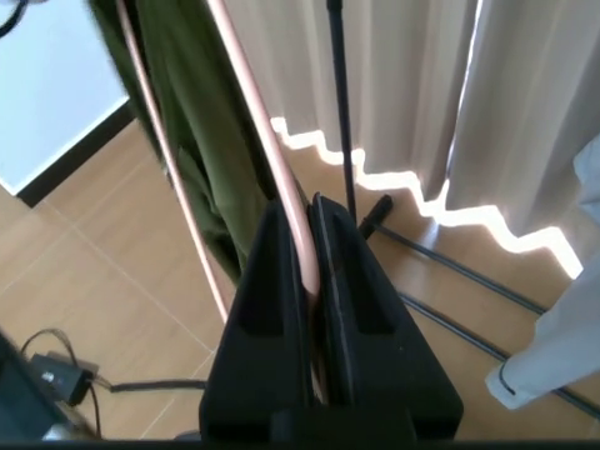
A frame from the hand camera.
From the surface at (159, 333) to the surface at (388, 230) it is 752 millimetres.
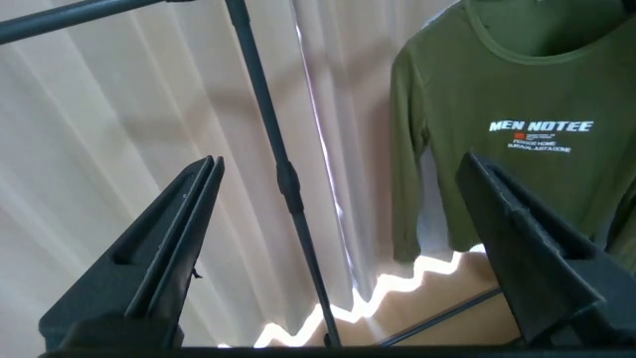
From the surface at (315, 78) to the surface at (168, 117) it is 315 millimetres.
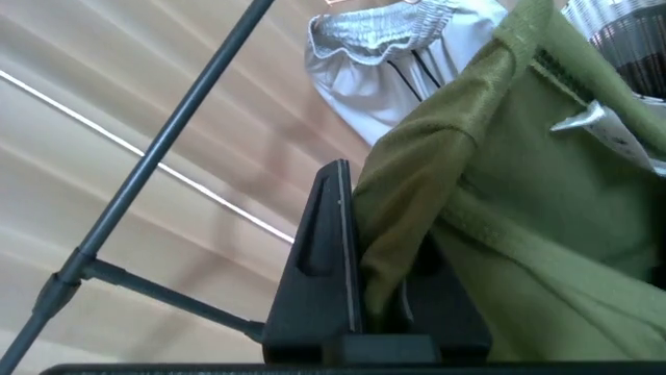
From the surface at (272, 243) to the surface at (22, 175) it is 465 millimetres.
